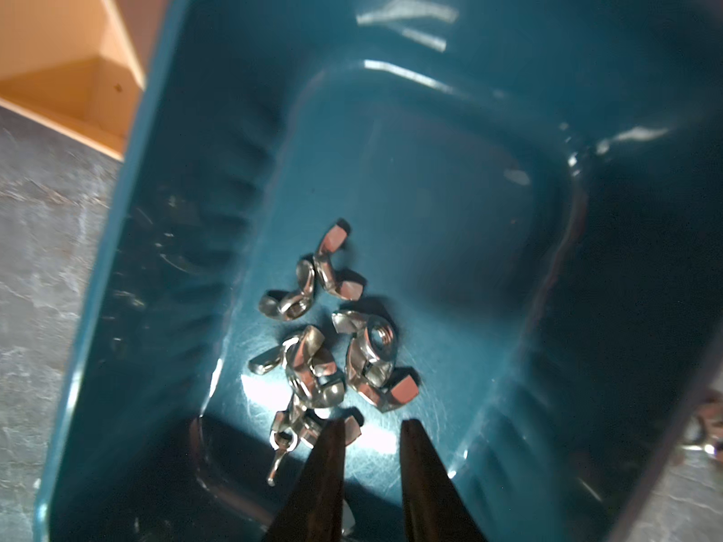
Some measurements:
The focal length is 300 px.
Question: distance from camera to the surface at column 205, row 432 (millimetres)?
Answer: 164 mm

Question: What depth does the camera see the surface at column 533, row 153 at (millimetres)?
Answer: 129 mm

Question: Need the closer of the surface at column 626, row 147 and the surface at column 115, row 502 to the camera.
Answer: The surface at column 626, row 147

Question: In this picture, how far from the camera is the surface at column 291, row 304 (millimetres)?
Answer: 143 mm

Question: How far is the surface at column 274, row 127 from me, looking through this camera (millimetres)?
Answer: 134 mm

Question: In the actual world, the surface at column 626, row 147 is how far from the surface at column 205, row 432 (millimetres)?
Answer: 222 mm

